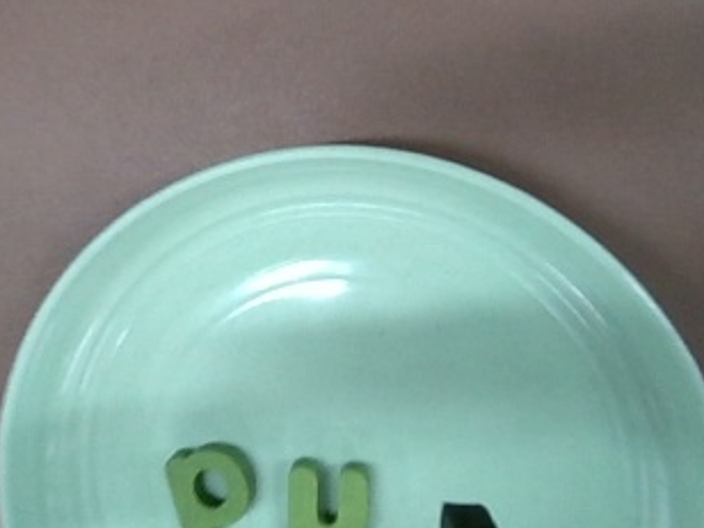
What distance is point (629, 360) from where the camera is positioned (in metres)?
0.242

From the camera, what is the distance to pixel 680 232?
251 mm

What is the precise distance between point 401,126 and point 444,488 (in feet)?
0.343

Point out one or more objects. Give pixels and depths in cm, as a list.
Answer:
- green plate (499, 323): 25.3 cm

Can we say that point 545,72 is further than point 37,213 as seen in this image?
No

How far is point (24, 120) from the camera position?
26.5cm

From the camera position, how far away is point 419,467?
0.865 feet

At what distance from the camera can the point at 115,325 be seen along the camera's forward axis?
257 millimetres

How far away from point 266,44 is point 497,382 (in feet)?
0.382

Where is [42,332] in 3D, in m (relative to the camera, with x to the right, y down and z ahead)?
(-0.089, 0.020, 0.248)

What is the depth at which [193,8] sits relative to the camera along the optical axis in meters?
0.255

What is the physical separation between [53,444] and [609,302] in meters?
0.163

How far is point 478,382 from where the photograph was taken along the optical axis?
0.258 metres

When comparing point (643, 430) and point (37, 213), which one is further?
point (37, 213)

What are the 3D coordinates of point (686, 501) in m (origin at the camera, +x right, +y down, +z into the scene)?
(0.085, 0.061, 0.243)

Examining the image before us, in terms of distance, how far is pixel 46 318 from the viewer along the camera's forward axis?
246 mm

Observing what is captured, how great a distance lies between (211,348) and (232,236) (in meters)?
0.036

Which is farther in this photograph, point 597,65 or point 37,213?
point 37,213
